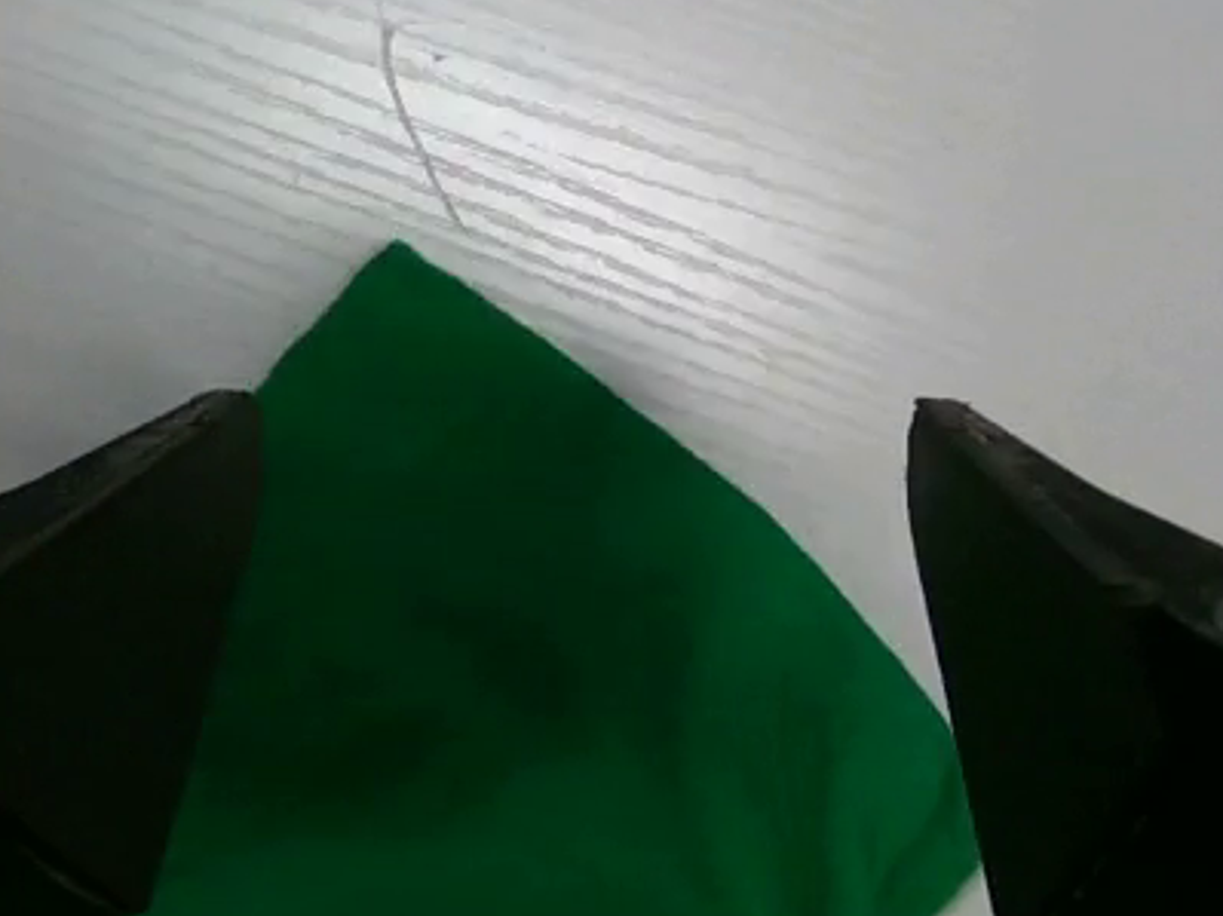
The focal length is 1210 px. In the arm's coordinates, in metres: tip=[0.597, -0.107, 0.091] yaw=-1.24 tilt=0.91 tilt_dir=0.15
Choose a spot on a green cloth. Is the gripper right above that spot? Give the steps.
Green cloth: pixel (559, 742)
Spot straight below the gripper: (506, 382)
Gap right in the image ~ 0.010 m
Gap up in the image ~ -0.067 m
Image right, in the arm's axes = (cos(yaw), sin(yaw)) = (cos(-1.24), sin(-1.24)) = (0.325, -0.946)
Image up, in the arm's axes = (-sin(yaw), cos(yaw)) = (0.946, 0.325)
Move = gap right * image right + gap up * image up = 0.010 * (0.325, -0.946) + (-0.067) * (0.946, 0.325) = (-0.060, -0.031) m
Goal = tip + move = (0.597, -0.107) + (-0.060, -0.031) = (0.537, -0.138) m
Distance to move = sqrt((-0.060)**2 + (-0.031)**2) = 0.068 m
Lined up (within 0.02 m)? 0.068 >= 0.02, so no
